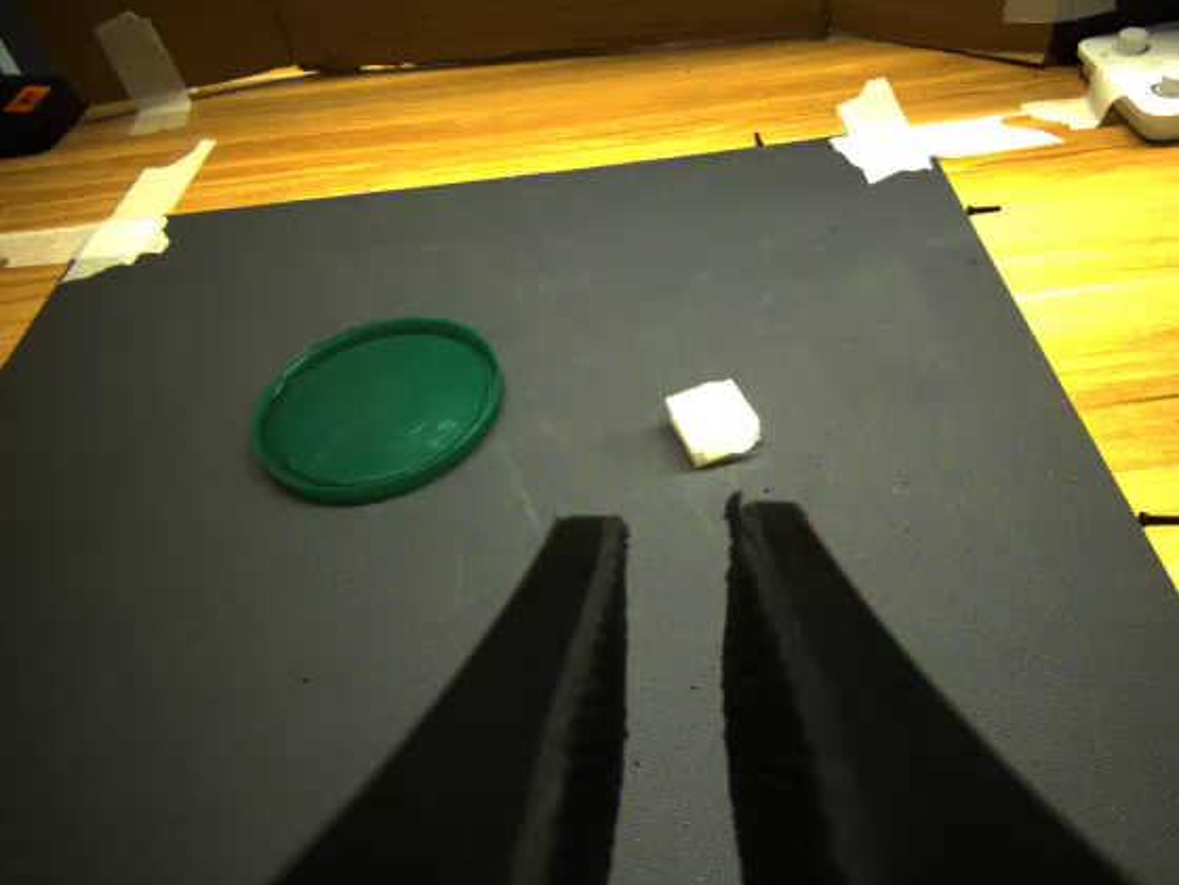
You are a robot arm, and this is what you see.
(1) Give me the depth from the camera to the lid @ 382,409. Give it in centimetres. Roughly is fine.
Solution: approximately 38 centimetres
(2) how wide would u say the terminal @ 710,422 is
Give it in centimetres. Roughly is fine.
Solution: approximately 2 centimetres
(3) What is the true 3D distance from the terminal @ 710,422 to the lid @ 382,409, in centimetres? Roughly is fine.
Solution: approximately 10 centimetres
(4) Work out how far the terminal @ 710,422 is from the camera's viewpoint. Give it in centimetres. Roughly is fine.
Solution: approximately 35 centimetres
